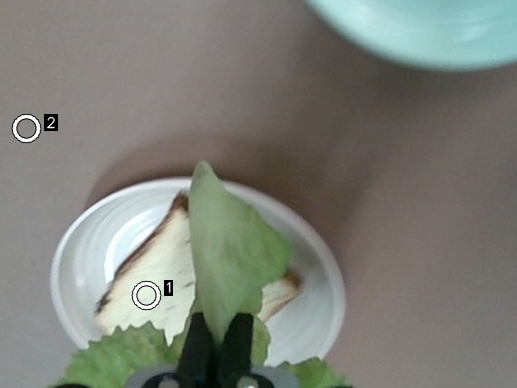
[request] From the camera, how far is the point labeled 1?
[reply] 388 mm
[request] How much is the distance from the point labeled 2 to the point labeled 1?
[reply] 141 mm
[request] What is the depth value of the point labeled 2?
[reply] 342 mm
